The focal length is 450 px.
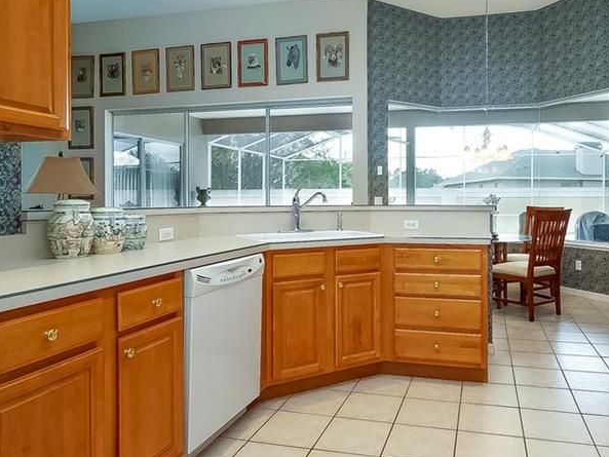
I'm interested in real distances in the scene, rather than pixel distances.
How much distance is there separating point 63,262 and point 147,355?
19.3 inches

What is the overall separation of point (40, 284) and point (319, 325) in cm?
161

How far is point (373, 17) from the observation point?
4646mm

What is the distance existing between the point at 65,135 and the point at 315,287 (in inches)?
56.1

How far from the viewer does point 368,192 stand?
451 cm

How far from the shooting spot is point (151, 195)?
5.62m

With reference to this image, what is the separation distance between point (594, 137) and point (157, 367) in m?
5.49

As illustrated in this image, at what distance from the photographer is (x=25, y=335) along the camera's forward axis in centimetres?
134

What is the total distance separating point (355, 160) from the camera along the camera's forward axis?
179 inches

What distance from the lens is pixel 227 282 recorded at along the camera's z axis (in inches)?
86.5

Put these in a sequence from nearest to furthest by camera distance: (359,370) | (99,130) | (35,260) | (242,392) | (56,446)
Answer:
1. (56,446)
2. (35,260)
3. (242,392)
4. (359,370)
5. (99,130)

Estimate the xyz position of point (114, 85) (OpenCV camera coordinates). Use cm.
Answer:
(-201, -157, 548)

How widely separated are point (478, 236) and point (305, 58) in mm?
2778

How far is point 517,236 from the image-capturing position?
5.49 meters

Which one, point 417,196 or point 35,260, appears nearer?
point 35,260

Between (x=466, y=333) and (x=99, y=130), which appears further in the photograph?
(x=99, y=130)

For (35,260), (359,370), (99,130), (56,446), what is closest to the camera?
(56,446)

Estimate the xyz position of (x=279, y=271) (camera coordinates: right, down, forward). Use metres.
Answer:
(-0.11, 0.24, 2.62)

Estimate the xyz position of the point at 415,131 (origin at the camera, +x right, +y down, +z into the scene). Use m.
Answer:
(1.53, -1.31, 5.93)

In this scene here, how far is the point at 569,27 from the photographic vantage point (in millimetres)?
4646

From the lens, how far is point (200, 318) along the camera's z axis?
205 centimetres

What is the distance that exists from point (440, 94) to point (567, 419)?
13.3 feet

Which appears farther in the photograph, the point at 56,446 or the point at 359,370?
the point at 359,370
